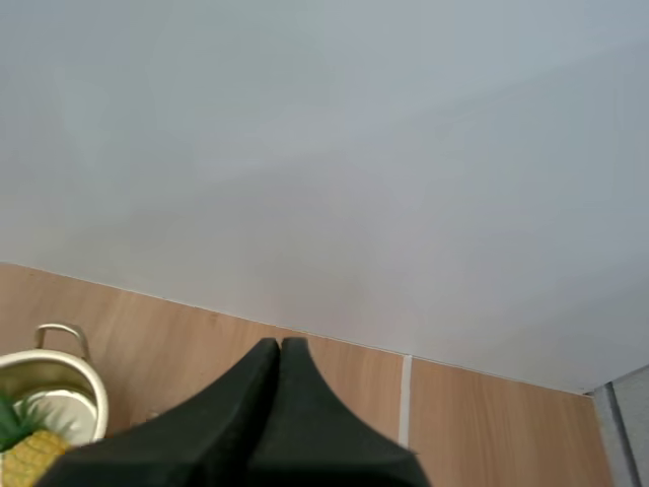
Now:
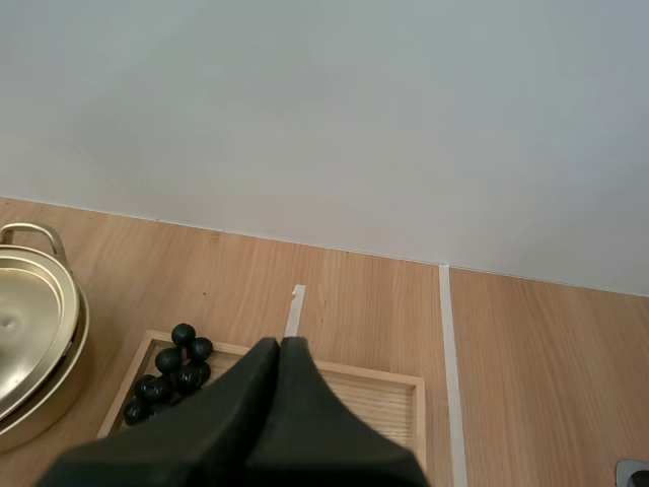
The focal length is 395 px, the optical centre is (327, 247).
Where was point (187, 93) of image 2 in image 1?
[199, 229]
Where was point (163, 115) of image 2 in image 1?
[178, 238]
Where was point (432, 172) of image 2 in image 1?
[398, 299]
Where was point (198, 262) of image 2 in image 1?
[197, 343]
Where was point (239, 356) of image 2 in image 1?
hidden
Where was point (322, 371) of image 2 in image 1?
hidden
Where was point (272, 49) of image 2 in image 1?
[272, 214]
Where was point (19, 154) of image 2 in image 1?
[49, 244]
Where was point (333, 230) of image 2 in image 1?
[315, 323]
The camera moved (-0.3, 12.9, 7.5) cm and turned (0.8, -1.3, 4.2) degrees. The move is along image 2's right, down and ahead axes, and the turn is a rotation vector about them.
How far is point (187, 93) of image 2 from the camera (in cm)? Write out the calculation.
Match in image 1: (199, 229)
Lens distortion: small
With the camera's turn undone = (199, 229) rotated by (-0.8, 1.3, -4.2) degrees = (208, 244)
Parallax in y = 244 - 93 = 151 px
Pixels from centre = 244 - 247 = -3 px
Depth = (focal length × move down - pixels from centre × move ahead) / parallax = (395 × 12.9 - (-3) × 7.5) / 151 = (5095.5 - (-22.5)) / 151 = 5118 / 151 = 33.9 cm
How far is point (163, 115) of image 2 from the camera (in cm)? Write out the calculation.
Match in image 1: (178, 238)
Lens distortion: small
With the camera's turn undone = (178, 238) rotated by (-0.8, 1.3, -4.2) degrees = (188, 254)
Parallax in y = 254 - 115 = 139 px
Pixels from centre = 254 - 247 = 7 px
Depth = (focal length × move down - pixels from centre × move ahead) / parallax = (395 × 12.9 - 7 × 7.5) / 139 = (5095.5 - 52.5) / 139 = 5043 / 139 = 36.3 cm
